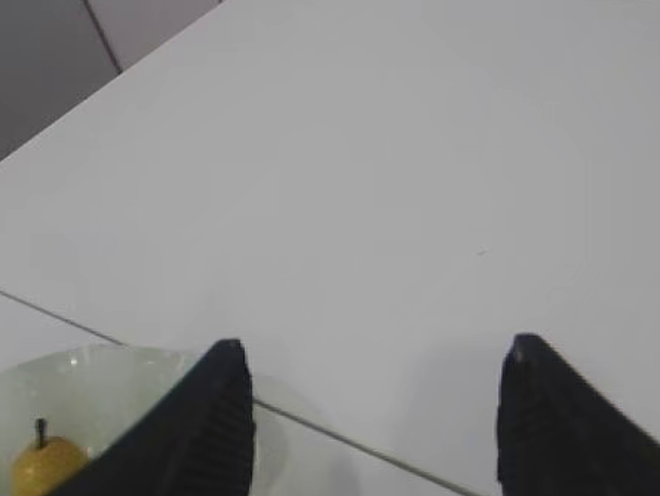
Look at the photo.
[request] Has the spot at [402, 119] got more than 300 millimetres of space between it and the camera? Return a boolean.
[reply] True
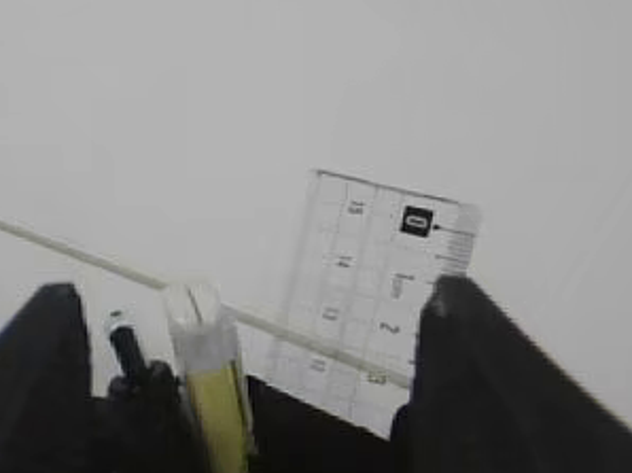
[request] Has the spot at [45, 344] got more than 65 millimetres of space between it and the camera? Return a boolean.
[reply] True
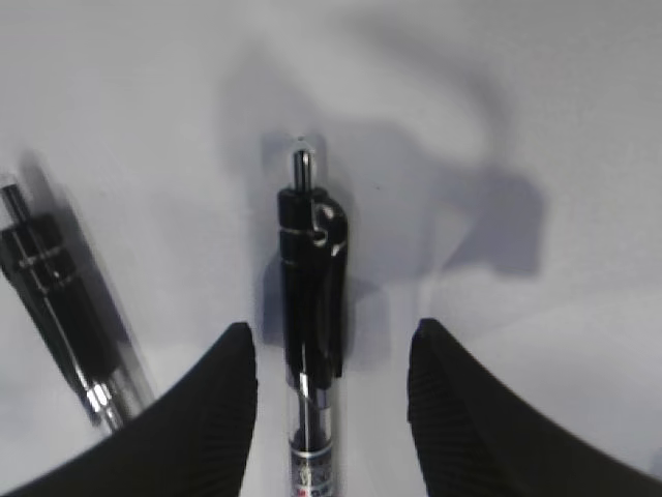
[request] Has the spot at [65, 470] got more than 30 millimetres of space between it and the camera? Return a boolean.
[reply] True
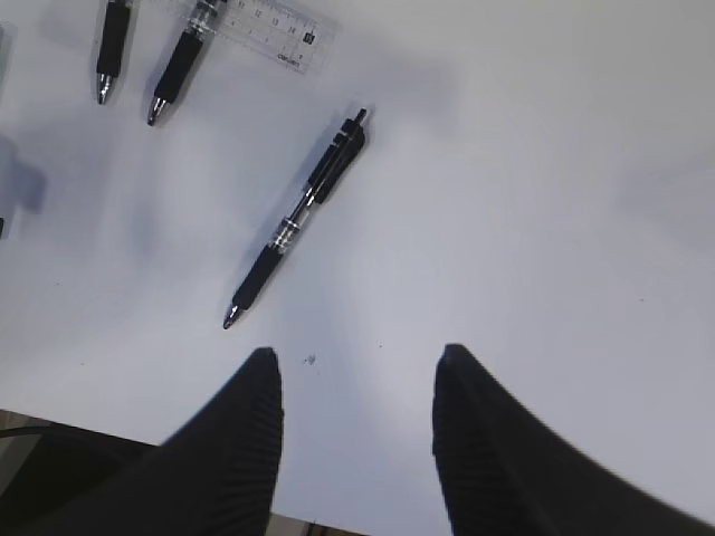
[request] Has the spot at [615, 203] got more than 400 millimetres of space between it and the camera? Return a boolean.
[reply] False
